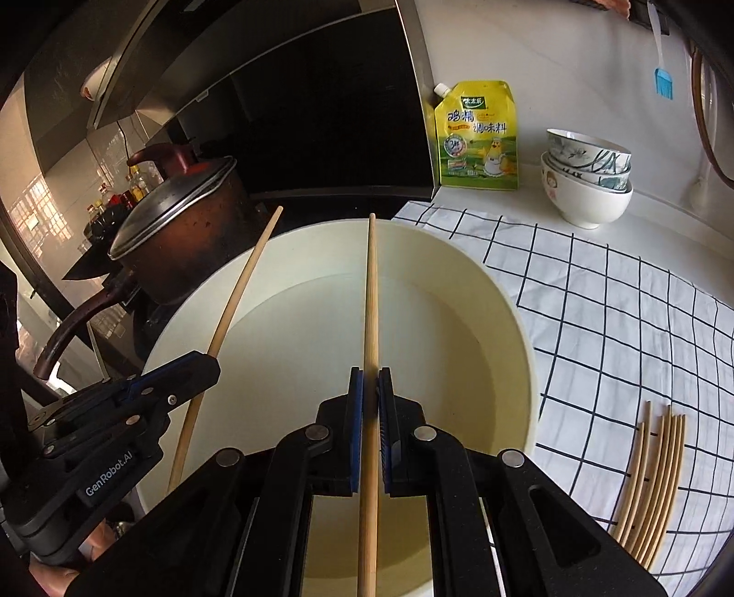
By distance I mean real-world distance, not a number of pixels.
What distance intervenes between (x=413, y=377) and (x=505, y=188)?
34.3 cm

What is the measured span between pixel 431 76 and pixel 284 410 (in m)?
0.470

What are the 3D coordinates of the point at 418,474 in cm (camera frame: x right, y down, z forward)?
(1.3, 4.4, 6.7)

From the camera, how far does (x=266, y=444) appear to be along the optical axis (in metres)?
0.183

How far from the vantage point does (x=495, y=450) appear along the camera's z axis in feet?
0.452

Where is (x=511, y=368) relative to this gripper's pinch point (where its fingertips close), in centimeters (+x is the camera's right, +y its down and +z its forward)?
(8.0, -0.5, 1.4)

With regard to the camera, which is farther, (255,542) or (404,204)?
(404,204)

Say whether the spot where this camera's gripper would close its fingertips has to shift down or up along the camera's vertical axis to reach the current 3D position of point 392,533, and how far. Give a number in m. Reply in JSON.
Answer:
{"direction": "down", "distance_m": 0.095}

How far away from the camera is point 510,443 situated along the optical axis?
118mm

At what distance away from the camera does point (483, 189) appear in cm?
38.3

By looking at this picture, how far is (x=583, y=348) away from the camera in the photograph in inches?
7.63

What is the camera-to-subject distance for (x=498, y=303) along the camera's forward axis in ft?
0.517

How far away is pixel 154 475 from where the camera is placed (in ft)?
0.481

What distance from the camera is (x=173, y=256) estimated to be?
0.226 meters

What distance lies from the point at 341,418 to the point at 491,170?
1.360 ft

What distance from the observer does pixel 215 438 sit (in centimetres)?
19.5

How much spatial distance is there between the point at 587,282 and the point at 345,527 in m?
0.308

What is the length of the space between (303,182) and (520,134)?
397 millimetres

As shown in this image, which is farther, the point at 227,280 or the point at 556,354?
the point at 227,280

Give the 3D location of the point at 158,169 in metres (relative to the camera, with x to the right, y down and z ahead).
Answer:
(-0.717, -0.492, 0.671)

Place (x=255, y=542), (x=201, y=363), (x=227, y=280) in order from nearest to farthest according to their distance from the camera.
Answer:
(x=255, y=542), (x=201, y=363), (x=227, y=280)

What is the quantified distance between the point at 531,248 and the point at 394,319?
183 millimetres

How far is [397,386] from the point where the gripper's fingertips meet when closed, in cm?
7.0

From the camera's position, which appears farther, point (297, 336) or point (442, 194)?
point (442, 194)

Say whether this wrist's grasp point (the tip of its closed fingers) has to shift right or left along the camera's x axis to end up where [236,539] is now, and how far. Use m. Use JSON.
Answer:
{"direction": "left", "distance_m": 0.033}

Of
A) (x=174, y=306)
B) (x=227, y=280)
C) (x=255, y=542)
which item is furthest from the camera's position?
(x=174, y=306)

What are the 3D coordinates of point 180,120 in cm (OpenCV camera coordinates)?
(-47.4, -48.5, 46.3)
